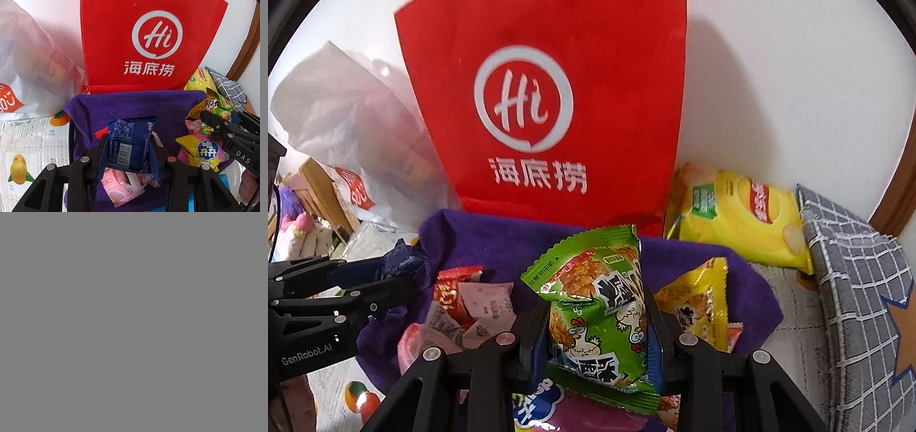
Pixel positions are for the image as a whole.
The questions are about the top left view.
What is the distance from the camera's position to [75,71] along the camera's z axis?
0.718 feet

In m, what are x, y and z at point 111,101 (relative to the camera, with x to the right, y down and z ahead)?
(-0.036, -0.010, 0.227)

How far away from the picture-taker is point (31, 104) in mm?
143

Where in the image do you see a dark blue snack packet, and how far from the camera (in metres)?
(132, 144), 0.104 metres

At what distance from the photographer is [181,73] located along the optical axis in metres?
0.219

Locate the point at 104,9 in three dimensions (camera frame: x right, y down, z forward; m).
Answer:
(-0.031, -0.120, 0.104)

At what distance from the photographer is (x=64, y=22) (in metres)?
0.177

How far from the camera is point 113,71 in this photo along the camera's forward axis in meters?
0.194

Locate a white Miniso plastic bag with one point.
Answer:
(16, 66)

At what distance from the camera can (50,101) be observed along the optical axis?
17.0cm

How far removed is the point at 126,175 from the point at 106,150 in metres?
0.075

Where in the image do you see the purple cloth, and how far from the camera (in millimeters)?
[130, 106], 244 millimeters

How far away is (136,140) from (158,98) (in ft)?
0.547

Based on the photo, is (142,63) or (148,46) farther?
(142,63)

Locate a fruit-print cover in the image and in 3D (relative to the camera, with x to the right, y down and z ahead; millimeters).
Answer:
[31, 146], at (-196, 81, 160)

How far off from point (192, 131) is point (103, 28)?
24.5 cm

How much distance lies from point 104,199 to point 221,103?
0.737ft

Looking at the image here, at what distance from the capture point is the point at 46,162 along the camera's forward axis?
0.152 m

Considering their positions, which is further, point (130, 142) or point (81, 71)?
point (81, 71)

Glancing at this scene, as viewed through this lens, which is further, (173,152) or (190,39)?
(173,152)

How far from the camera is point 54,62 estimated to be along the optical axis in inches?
6.15
